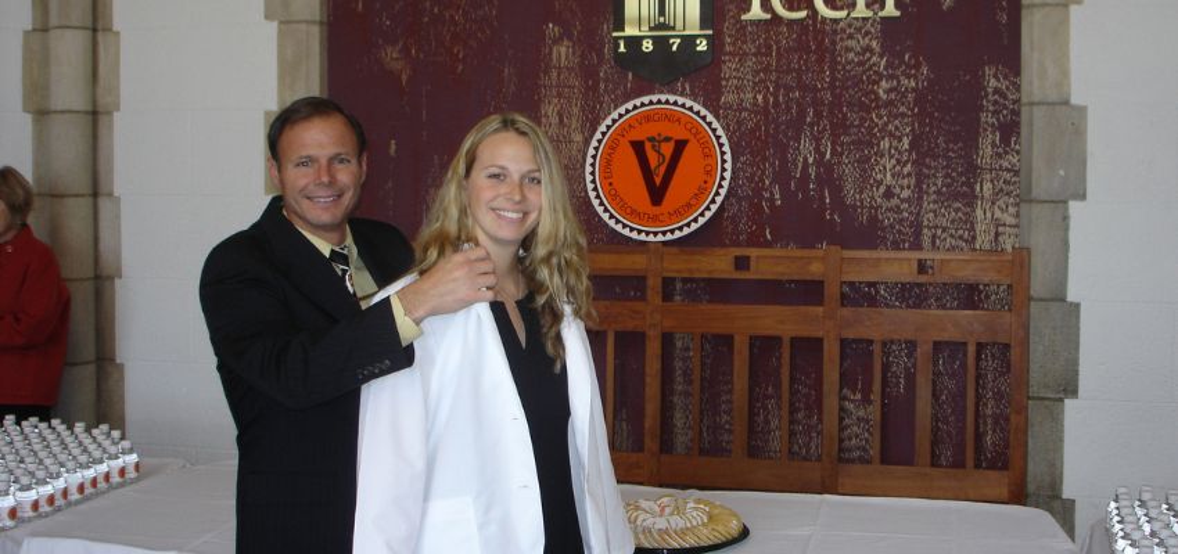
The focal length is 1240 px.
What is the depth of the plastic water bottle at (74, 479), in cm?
243.5
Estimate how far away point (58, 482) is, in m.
2.393
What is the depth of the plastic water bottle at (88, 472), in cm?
249.2
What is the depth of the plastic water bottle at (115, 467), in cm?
258.6
